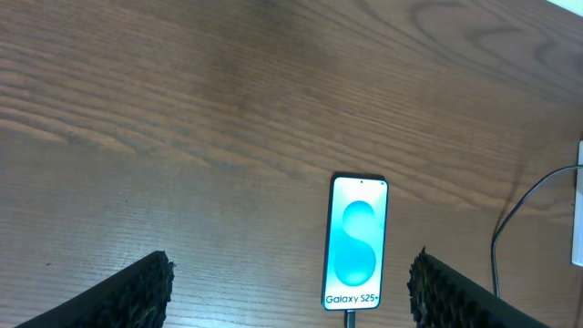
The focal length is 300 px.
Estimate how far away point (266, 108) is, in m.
0.33
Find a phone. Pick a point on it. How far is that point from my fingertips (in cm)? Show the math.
Where the fingertips would meet: at (291, 269), depth ≈ 9.5 cm
Phone: at (359, 190), depth ≈ 35.5 cm
Forward = object depth - fingertip depth = 35.5 - 9.5 = 26.0 cm
Right of the fingertips ≈ 7.9 cm
Down from the fingertips ≈ -0.2 cm
Total distance = sqrt(forward^2 + right^2 + down^2) = sqrt(26.0^2 + 7.9^2 + (-0.2)^2) = 27.2 cm
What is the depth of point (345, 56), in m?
0.36
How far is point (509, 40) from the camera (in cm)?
44.7
